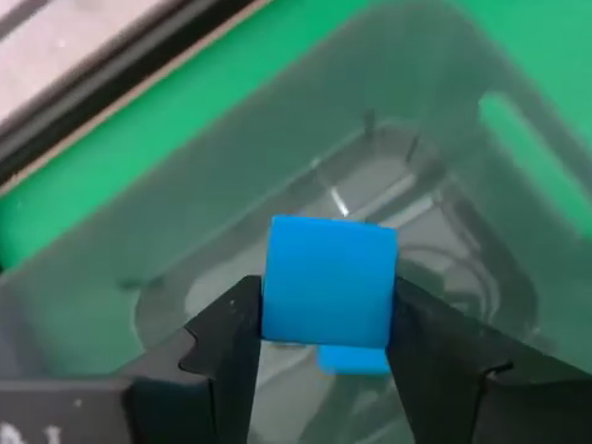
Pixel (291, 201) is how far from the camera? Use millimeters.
Looks like 206 millimeters.

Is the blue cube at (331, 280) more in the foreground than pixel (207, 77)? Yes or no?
Yes.

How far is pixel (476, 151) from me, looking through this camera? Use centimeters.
Somewhere near 18.9 centimeters.

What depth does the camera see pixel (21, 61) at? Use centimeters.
Close to 115.7 centimeters.

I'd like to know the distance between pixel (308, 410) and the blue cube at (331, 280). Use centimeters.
12.7 centimeters or so.

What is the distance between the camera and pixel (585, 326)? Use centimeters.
Depth: 17.2 centimeters.

